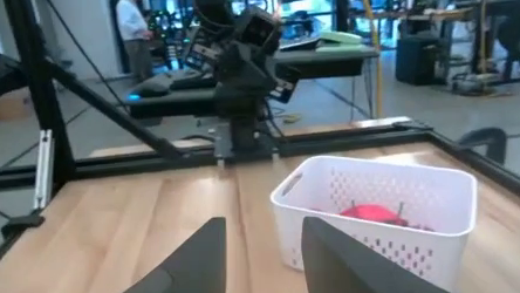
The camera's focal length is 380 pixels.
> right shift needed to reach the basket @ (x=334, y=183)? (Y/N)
Y.
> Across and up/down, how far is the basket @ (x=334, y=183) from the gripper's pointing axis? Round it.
5 in right; 6 in down.
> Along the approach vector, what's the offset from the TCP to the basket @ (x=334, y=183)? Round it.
About 15 in.
